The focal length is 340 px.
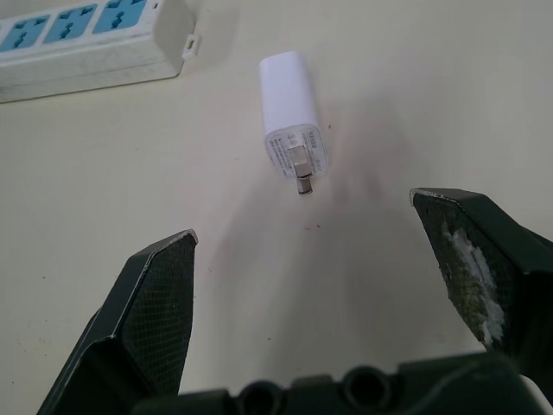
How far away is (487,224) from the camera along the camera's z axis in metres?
0.067

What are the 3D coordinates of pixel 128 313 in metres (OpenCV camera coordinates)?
(-0.027, 0.020, 0.063)

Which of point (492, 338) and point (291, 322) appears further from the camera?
point (291, 322)

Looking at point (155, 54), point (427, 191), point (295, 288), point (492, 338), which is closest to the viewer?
point (492, 338)

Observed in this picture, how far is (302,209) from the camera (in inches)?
5.74

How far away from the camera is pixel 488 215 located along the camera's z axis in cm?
6.9

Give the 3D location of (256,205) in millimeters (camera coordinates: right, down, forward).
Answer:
(-7, -1, 152)

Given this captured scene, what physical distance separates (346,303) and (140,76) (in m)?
0.179

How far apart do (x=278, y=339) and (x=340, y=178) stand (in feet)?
0.235

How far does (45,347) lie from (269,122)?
0.139 m

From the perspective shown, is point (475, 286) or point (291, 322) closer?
point (475, 286)

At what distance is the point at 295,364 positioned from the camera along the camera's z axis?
0.387 ft

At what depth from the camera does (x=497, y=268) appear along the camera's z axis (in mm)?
63

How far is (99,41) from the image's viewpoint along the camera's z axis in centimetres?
19.5

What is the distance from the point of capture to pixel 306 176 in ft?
0.481

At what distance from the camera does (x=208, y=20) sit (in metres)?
0.223

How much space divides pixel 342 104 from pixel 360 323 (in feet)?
0.345

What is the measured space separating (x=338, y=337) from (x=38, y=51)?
0.766ft

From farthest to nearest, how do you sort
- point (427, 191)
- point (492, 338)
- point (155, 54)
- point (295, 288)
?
point (155, 54)
point (295, 288)
point (427, 191)
point (492, 338)

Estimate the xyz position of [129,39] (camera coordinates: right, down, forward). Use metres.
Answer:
(-0.081, -0.094, 0.190)

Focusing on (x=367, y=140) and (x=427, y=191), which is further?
(x=367, y=140)

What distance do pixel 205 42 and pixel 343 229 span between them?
15.2 centimetres

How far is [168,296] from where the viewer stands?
7.8 centimetres
